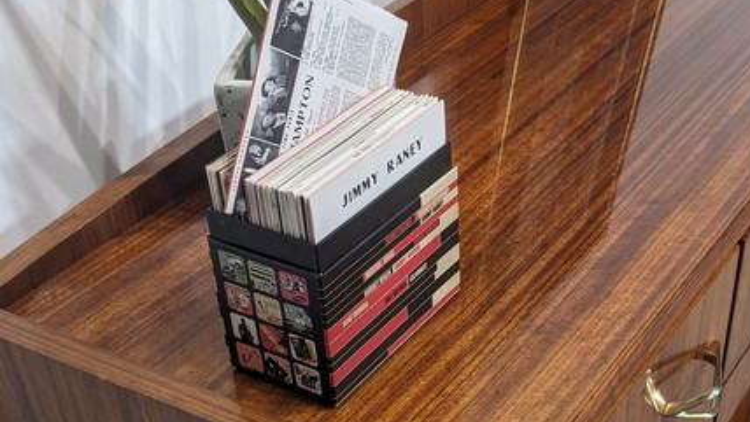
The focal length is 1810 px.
Distance between the stacked cd case at 339,284 and the spot at 622,260 please
A. 11 cm
B. 23 cm
Answer:
B
Is distance camera to the stacked cd case smaller than 200 cm?
A. No
B. Yes
Answer:
B
What distance is the spot at 605,281 from the camera at?
A. 67 cm
B. 120 cm
Answer:
B
Camera distance of the spot at 533,126?
A. 75 cm
B. 136 cm
Answer:
B
What's the depth of the spot at 16,196 in this frame?
A. 126 cm
B. 61 cm
Answer:
A
Give me the range from the camera to the spot at 622,260.
A. 56 cm
B. 121 cm
Answer:
B
Estimate, in the real 3D scene, the distance from the spot at 605,281 to the spot at 16,196.
A. 41 cm
B. 19 cm
Answer:
A
